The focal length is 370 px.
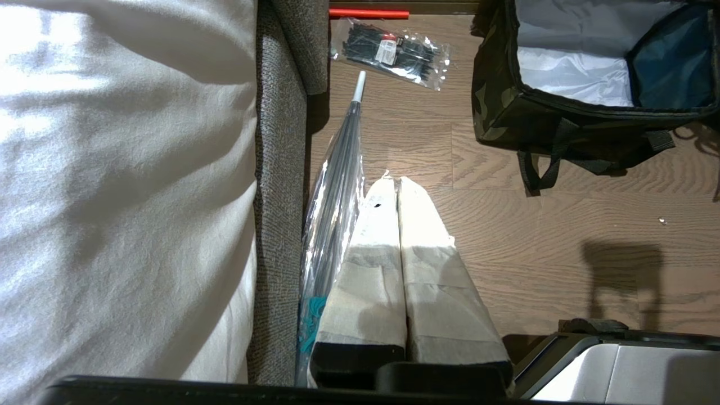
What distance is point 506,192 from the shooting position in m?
0.675

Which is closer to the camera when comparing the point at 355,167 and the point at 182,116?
the point at 182,116

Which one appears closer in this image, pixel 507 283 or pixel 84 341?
pixel 84 341

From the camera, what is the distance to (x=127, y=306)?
0.552 ft

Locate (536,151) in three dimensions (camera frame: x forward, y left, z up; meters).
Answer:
(0.683, -0.339, 0.104)

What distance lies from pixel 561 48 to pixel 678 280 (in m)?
0.477

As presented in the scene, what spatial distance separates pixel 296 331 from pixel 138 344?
0.379 meters

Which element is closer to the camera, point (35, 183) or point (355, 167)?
point (35, 183)

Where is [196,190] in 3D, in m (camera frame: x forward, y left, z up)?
(0.235, 0.104, 0.010)

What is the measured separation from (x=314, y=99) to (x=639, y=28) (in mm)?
602

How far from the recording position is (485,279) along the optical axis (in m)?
0.645

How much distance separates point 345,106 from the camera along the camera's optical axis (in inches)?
28.33

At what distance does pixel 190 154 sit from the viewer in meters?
0.225

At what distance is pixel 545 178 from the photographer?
0.600m

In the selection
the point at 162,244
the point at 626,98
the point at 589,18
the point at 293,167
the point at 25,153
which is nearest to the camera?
the point at 25,153

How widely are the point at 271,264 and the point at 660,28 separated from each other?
30.03 inches

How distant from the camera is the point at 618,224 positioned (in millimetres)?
656

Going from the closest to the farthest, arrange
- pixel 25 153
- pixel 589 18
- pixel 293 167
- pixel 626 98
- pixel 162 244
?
pixel 25 153
pixel 162 244
pixel 293 167
pixel 589 18
pixel 626 98

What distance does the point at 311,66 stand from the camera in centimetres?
51.6

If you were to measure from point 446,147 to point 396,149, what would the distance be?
96mm

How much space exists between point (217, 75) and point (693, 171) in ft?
2.745

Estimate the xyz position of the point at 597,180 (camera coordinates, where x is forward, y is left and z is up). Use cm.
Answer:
(67.3, -45.0, 4.9)

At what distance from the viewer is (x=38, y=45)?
0.134 meters
